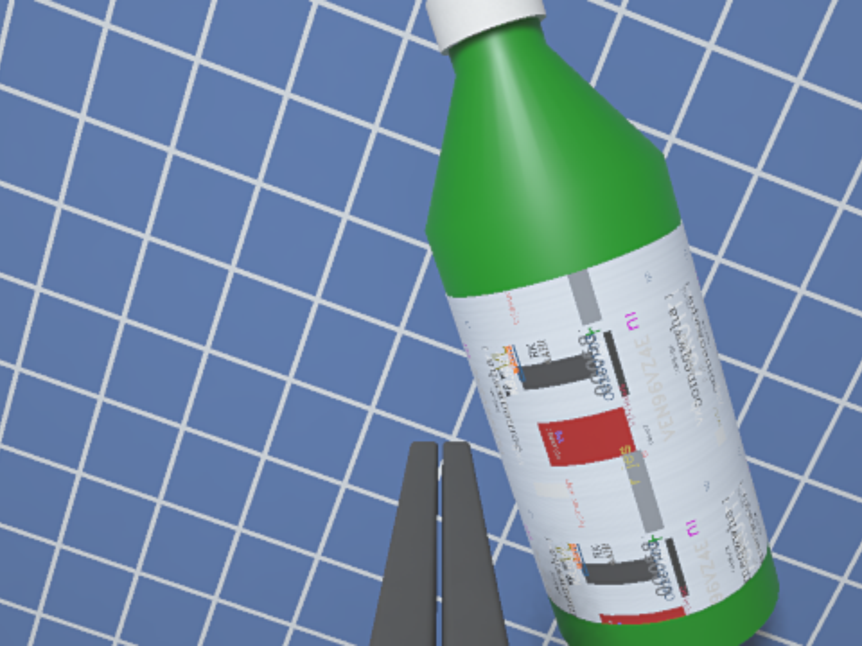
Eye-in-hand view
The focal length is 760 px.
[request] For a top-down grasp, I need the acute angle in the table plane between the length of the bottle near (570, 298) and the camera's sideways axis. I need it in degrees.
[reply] 71 deg.
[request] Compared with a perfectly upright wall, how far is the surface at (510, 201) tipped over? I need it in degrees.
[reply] 58 deg.
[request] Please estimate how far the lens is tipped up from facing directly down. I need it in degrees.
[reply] 12 deg.
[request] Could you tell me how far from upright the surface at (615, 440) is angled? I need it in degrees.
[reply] 86 deg.
